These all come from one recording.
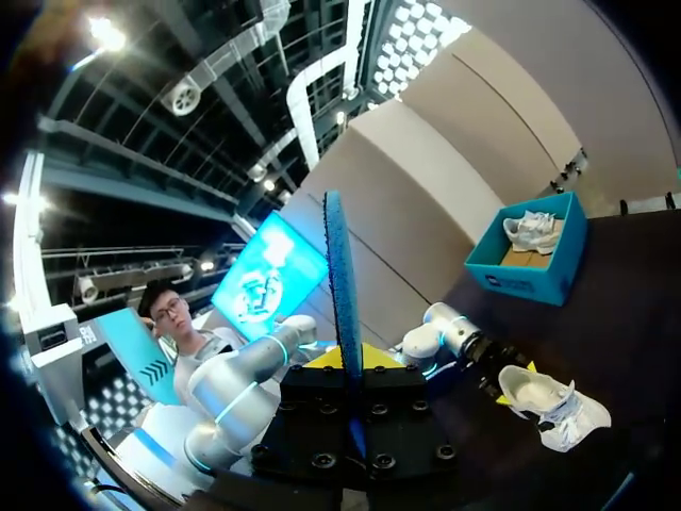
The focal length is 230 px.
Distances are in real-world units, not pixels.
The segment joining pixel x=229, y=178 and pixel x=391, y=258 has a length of 6.2 metres.
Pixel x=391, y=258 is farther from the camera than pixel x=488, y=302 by 1.3 metres.
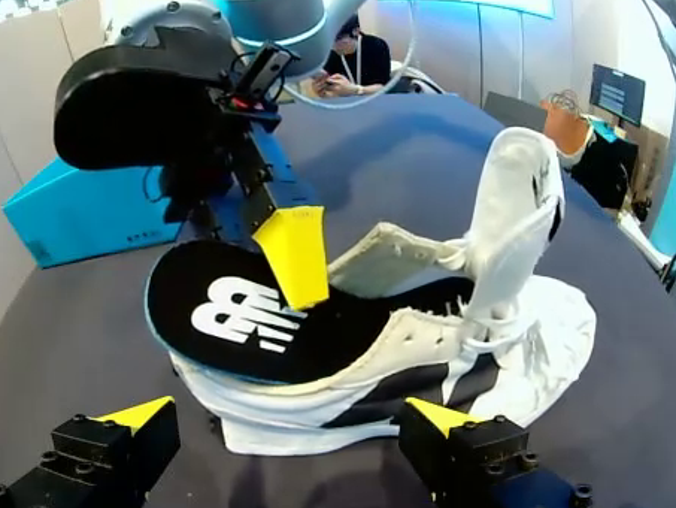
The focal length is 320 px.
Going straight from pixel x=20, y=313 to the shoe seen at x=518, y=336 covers 0.6 metres.
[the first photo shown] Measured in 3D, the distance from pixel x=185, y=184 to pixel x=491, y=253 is 6.5 metres.
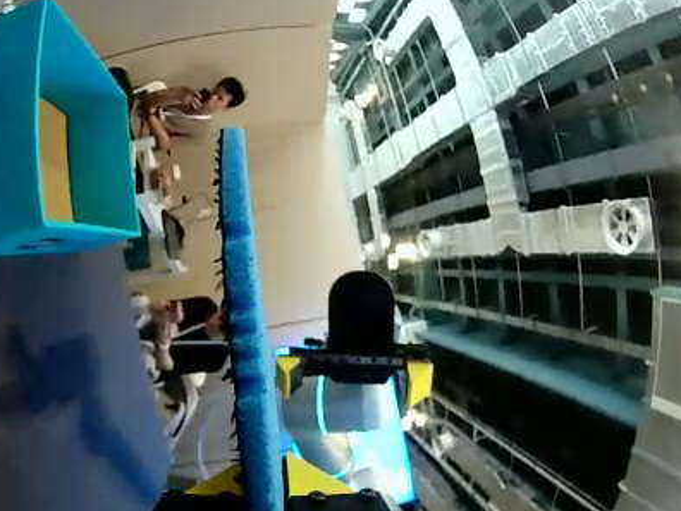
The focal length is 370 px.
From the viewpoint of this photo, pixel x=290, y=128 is 2.6 metres away.
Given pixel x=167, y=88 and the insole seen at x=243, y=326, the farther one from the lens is pixel x=167, y=88.
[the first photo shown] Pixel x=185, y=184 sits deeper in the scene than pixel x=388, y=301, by 2.3 metres.
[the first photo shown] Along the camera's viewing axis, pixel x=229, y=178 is 5.8 metres out.
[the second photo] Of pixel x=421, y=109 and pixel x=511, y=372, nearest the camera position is pixel x=511, y=372.
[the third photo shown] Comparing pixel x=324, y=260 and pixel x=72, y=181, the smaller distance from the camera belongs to pixel x=72, y=181.
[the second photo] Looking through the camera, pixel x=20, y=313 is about 0.3 metres away.
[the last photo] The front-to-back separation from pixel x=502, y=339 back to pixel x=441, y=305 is 1.3 metres.
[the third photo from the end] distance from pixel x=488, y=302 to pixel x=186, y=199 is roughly 6.6 metres
